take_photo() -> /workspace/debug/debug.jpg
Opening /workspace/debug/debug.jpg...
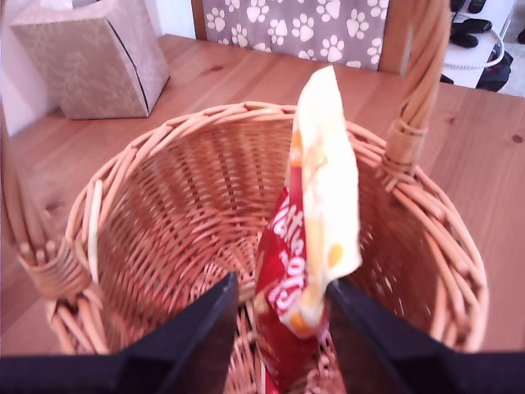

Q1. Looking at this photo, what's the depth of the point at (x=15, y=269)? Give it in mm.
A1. 322

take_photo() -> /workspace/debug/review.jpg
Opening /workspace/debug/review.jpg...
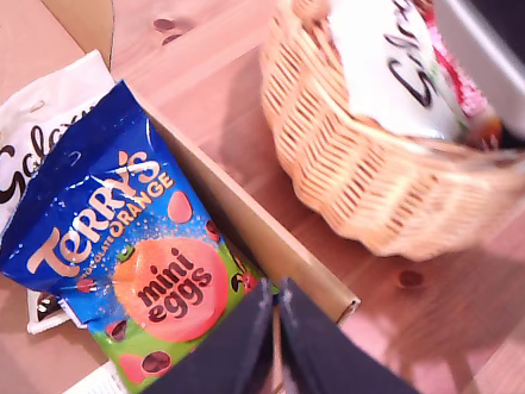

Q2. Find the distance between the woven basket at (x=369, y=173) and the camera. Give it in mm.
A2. 280

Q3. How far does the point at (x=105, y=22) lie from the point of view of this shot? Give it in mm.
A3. 299

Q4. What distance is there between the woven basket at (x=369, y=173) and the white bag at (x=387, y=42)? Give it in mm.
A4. 69

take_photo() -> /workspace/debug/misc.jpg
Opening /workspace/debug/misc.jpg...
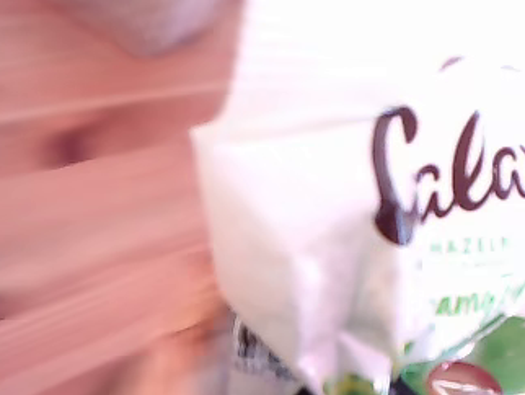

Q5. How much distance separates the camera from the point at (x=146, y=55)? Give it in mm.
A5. 619

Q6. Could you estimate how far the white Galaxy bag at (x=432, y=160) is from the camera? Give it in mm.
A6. 115

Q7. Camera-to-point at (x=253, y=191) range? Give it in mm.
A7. 106

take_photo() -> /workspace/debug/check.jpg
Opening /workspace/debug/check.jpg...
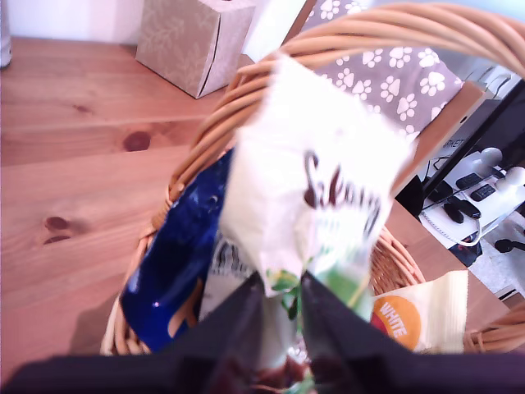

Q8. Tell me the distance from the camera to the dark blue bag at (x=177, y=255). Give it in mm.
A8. 145

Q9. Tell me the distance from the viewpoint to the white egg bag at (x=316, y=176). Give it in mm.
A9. 118

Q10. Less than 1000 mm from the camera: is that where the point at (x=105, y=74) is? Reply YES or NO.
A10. YES

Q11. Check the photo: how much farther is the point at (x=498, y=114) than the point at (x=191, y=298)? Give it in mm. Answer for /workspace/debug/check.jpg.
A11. 820

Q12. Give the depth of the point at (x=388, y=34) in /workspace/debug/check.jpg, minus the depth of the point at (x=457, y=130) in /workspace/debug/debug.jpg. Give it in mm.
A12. -244

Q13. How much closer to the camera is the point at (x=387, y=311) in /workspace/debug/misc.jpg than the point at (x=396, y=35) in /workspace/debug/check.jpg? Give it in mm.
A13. 21

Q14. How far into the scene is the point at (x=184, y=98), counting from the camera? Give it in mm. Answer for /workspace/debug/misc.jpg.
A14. 600

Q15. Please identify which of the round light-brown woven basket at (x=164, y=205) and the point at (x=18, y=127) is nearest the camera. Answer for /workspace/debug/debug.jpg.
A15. round light-brown woven basket at (x=164, y=205)

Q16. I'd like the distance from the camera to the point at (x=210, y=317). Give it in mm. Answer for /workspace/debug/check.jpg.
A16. 96

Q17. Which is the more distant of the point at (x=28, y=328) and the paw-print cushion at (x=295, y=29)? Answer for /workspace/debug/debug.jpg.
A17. paw-print cushion at (x=295, y=29)

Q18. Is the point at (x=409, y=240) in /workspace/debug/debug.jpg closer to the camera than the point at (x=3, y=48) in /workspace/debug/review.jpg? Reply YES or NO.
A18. YES

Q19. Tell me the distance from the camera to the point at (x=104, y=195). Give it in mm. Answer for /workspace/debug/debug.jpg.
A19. 199

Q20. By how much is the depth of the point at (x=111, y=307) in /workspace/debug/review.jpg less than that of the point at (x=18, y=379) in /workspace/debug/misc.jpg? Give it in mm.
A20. 79

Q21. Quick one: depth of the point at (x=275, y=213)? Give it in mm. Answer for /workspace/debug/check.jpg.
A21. 109

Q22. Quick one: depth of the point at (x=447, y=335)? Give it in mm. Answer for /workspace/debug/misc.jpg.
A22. 119

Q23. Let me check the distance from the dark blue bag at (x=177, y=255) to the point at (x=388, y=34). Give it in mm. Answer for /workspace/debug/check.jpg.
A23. 111

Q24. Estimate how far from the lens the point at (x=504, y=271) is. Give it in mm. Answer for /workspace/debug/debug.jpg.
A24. 267

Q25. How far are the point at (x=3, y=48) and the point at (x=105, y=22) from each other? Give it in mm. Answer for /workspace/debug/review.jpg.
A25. 62

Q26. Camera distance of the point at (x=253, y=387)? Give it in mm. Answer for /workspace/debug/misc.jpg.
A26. 119

